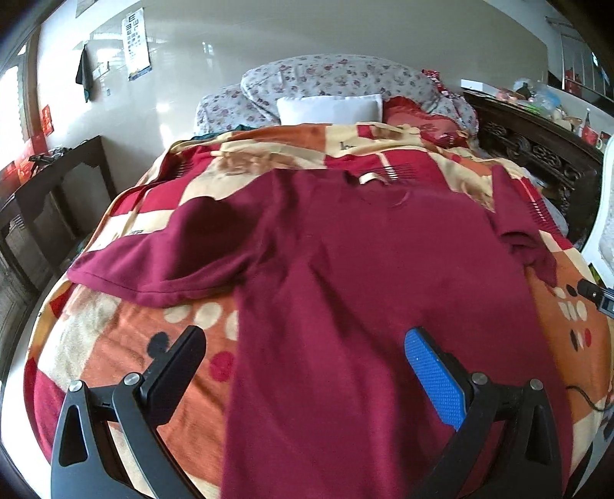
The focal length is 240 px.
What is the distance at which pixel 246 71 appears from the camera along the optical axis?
93.8 centimetres

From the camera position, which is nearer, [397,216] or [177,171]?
[397,216]

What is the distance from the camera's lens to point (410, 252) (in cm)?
25.5

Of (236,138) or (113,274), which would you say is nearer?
(113,274)

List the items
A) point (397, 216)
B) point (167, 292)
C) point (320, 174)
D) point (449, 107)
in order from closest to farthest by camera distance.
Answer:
point (167, 292)
point (397, 216)
point (320, 174)
point (449, 107)

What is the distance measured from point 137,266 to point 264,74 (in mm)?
946

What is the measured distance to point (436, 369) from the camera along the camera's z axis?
7.4 cm

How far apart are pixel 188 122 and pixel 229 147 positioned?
0.965m

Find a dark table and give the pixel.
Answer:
[50,180]

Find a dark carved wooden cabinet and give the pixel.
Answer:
[537,154]

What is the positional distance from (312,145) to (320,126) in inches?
2.89

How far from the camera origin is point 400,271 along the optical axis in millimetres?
240

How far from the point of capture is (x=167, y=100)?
986 millimetres

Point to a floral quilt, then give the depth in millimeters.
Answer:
(345, 73), 749 millimeters

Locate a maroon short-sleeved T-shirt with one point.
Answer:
(365,269)

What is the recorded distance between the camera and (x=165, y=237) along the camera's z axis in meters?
0.251

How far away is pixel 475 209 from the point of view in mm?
274

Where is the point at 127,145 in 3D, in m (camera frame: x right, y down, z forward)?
(-1.214, -0.771, 1.133)

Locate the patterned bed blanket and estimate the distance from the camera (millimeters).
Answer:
(127, 338), 201 millimeters

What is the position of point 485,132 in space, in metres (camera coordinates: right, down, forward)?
(1.017, -0.711, 0.896)

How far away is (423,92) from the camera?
76.5 cm

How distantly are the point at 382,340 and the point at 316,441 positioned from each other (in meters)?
0.102
